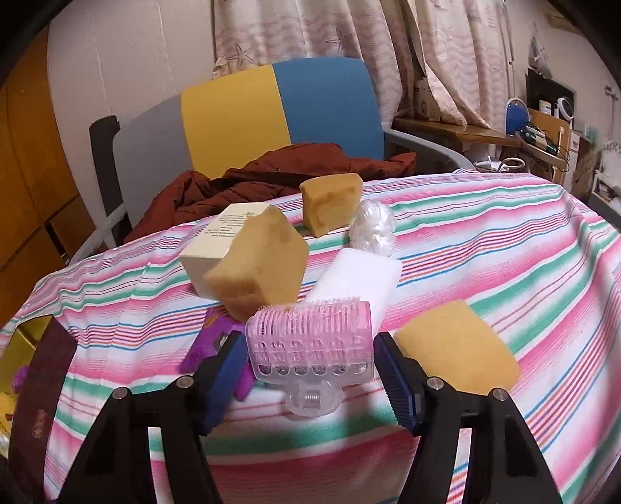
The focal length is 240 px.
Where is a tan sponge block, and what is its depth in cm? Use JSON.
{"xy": [330, 198], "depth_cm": 23.7}
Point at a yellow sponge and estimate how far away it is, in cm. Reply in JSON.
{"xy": [453, 345], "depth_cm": 10.6}
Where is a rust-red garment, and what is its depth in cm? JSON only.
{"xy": [193, 196], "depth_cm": 49.9}
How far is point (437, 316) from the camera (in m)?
0.121
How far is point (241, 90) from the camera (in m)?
0.663
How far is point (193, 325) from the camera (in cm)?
18.7
